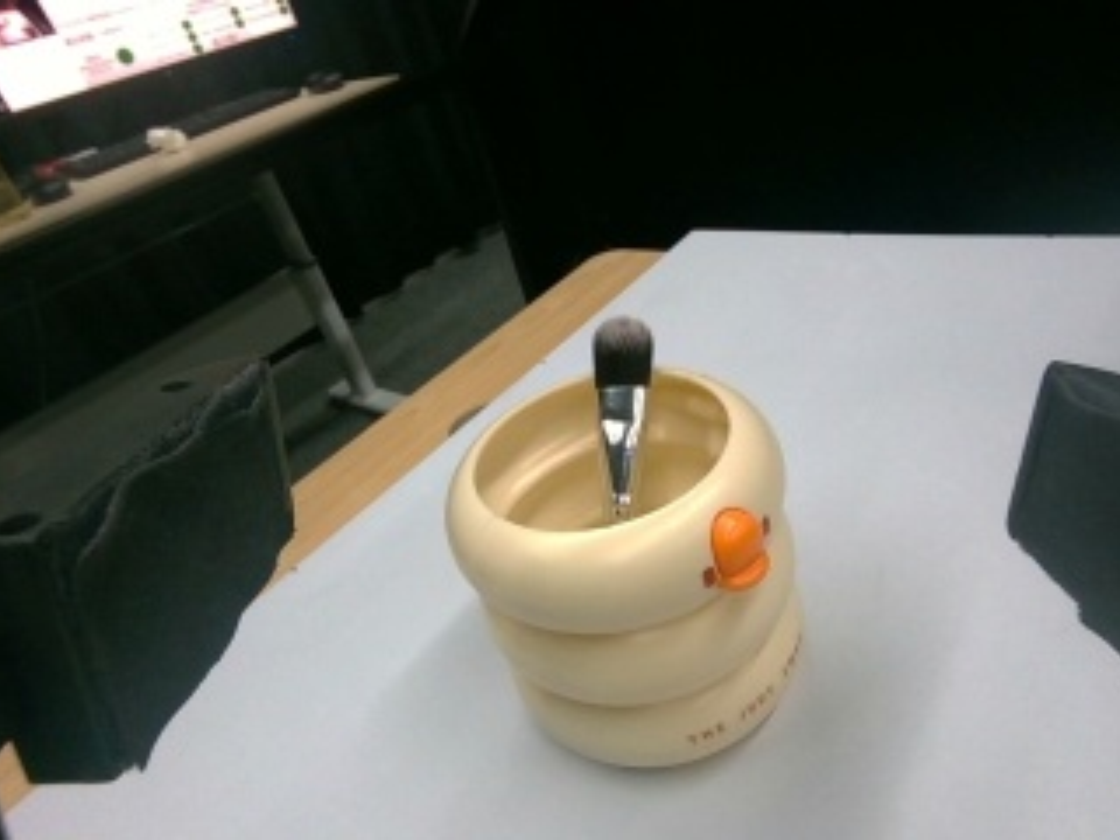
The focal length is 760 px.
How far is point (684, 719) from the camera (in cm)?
22.3
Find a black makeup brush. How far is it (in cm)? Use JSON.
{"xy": [624, 337], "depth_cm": 25.2}
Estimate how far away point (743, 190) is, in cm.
92.1
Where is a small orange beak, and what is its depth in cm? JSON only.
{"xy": [736, 533], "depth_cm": 19.3}
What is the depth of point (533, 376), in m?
0.48
